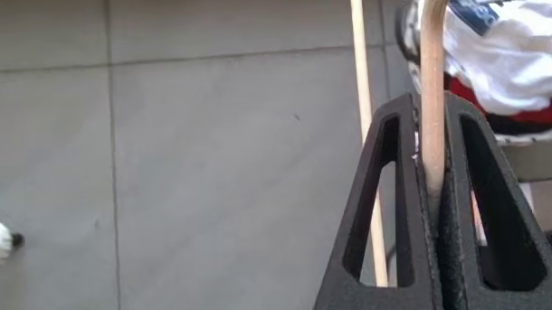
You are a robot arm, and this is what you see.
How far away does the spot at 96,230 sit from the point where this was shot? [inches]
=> Its depth is about 52 in.
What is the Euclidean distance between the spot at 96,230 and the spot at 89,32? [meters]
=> It comes to 0.42 m.
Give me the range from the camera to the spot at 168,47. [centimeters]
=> Depth: 134 cm.
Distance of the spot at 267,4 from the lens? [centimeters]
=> Somewhere near 133 cm.
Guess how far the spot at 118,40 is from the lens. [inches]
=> It's roughly 53 in from the lens.
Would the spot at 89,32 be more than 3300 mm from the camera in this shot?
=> No.
